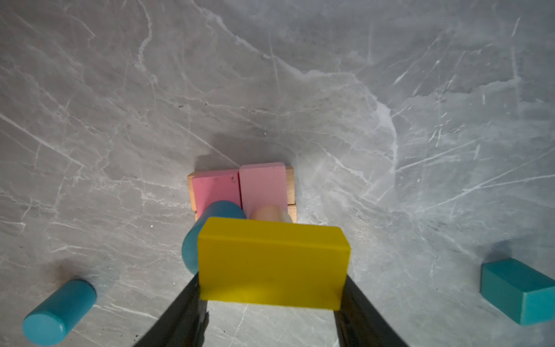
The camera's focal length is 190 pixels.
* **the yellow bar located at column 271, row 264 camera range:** 7.8 cm
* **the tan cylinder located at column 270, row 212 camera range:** 11.4 cm
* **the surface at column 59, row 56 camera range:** 13.3 cm
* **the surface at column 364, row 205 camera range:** 16.0 cm
